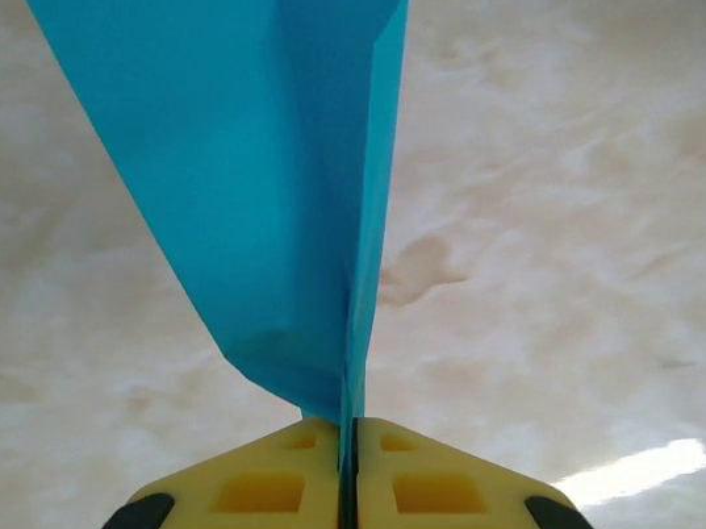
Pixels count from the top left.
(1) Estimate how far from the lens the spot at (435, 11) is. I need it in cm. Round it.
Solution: 26 cm
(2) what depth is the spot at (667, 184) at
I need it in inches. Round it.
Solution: 10 in
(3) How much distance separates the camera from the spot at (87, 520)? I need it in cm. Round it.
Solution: 25 cm
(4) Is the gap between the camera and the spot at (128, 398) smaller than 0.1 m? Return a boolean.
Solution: false
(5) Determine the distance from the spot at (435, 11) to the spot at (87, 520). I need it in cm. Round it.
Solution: 30 cm
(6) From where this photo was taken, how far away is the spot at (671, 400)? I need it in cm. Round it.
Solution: 25 cm
